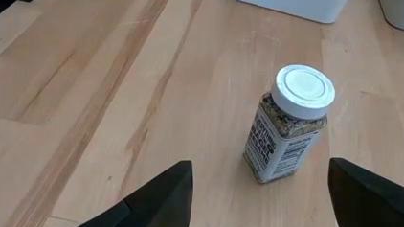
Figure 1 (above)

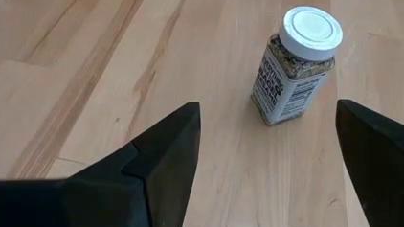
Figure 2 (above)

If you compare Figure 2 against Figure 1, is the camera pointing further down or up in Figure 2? Down
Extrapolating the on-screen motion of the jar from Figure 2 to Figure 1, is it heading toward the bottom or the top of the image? The bottom
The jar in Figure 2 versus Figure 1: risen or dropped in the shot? Risen
